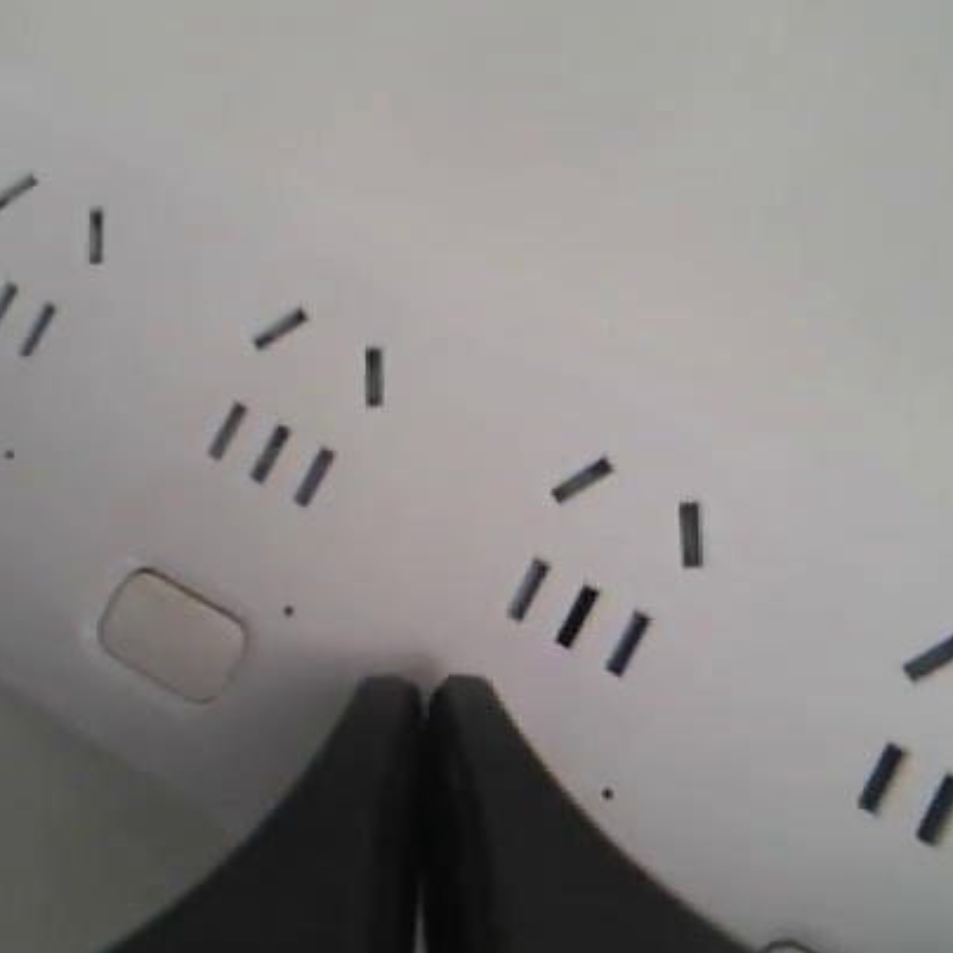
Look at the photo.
Prompt: How big is the switch @ [161, 628] along its longest side (millimetres)? Just the number.
Response: 17

Prompt: width of the switch @ [161, 628] (millimetres)? Just the number.
Response: 11

